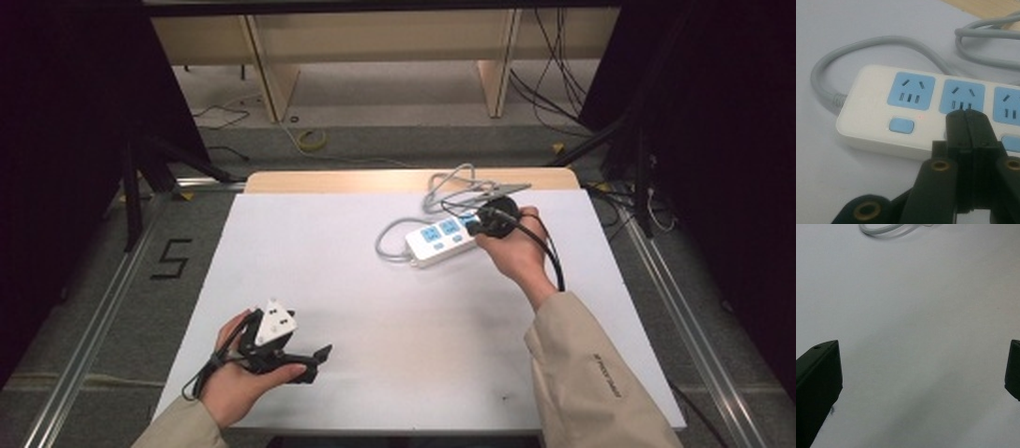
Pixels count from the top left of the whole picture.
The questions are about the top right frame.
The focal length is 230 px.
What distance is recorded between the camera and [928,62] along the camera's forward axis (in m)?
0.242

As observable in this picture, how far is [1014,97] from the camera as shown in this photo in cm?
17.4

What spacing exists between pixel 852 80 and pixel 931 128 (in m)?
0.110

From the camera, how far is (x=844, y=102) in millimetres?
202

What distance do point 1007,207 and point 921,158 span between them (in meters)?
0.125

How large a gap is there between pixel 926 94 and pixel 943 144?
10.0 centimetres

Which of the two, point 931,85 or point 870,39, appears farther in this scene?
point 870,39

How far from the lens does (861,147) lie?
0.189 metres

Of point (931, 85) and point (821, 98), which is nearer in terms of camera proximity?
point (931, 85)

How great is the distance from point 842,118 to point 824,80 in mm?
78

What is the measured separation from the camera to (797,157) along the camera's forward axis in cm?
20.4

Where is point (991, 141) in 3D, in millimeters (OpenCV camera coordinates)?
(30, 11, 80)

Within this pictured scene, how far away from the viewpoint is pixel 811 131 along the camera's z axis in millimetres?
215

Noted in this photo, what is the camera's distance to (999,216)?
0.067 meters

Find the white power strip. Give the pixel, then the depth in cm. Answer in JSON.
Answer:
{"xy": [880, 124], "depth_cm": 17.7}

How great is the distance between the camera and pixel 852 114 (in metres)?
0.184

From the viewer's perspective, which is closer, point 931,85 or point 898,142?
point 898,142

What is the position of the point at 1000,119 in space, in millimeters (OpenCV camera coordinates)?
(71, 6, 166)
